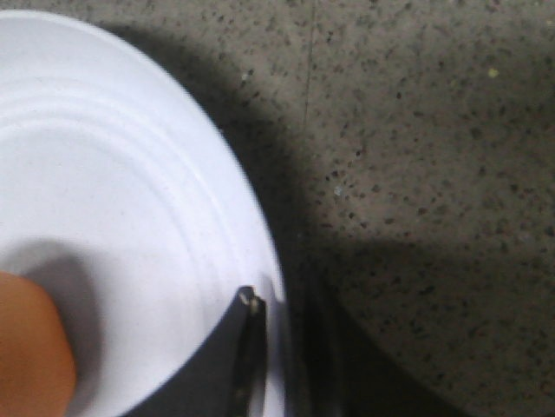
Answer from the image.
[request] Please tell me the depth of the spot at pixel (140, 243) as seen from the camera.
[reply] Roughly 6.1 inches.
[request] depth of the spot at pixel (241, 277)
[reply] It's 5.1 inches away.
[request] What depth does the camera see the spot at pixel (502, 387) at?
[reply] It's 4.7 inches away.
[request] Tell me the distance between the spot at pixel (93, 355) and the spot at pixel (55, 398).
[reply] Around 0.8 inches.
